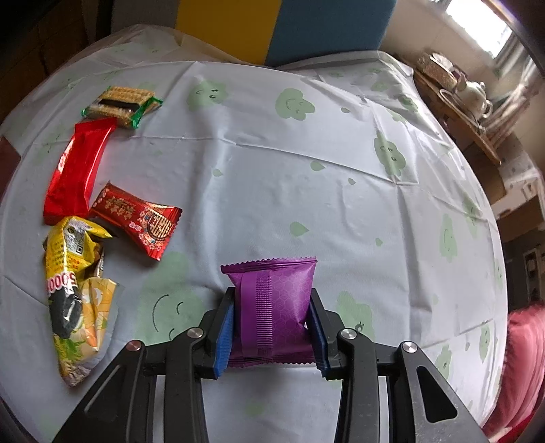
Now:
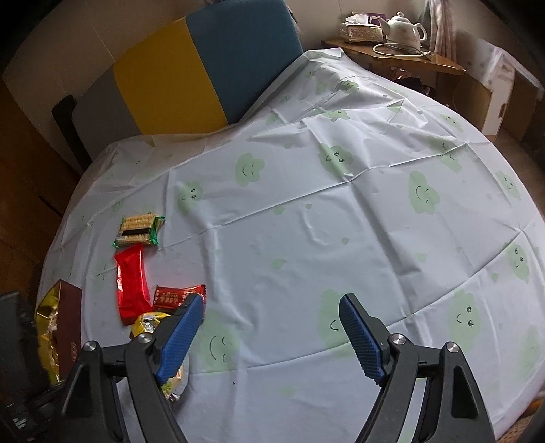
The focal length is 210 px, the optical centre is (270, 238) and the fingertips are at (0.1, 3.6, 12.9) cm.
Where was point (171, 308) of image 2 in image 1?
[116, 224]
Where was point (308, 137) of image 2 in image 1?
[368, 116]
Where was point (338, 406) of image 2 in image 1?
[310, 436]
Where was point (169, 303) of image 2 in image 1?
[116, 215]
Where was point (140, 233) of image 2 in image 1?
[122, 107]
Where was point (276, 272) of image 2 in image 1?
[291, 239]
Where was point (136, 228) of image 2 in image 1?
[120, 100]
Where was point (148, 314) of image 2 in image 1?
[77, 220]
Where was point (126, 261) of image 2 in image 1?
[85, 135]
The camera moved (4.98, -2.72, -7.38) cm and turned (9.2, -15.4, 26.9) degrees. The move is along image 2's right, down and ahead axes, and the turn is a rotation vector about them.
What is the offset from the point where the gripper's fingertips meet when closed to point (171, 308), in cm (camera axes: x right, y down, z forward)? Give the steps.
In image 1: (116, 224)
Lens distortion: too large to triangulate
Depth: about 20.5 cm
Right of the camera: about -11.1 cm
Down from the camera: about 7.7 cm
Offset = (right, down, depth) - fingertips = (-11.1, 7.7, 20.5) - (0.1, 3.6, 12.9) = (-11.2, 4.1, 7.6) cm
Would closing now pinch that exact spot? no
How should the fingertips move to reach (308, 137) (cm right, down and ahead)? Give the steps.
In image 1: (368, 116)
Lens distortion: significant, but it mostly cancels in the depth
Corrected for the turn = (368, 116) rotated by (-9.2, 15.4, -26.9) degrees = (366, 101)
Shift in x = 366 - 308 = 58 px
Pixels from centre = 366 - 270 = 96 px
Depth = (focal length * move right - pixels from centre * move ahead) / shift = (210 * 4.98 - 96 * (-7.38)) / 58 = (1045.8 - (-708.48)) / 58 = 1754.28 / 58 = 30.2 cm
Right of the camera: about 6.0 cm
Down from the camera: about -16.0 cm
Offset = (right, down, depth) - fingertips = (6.0, -16.0, 30.2) - (0.1, 3.6, 12.9) = (5.9, -19.6, 17.3) cm
Would closing now pinch that exact spot? no
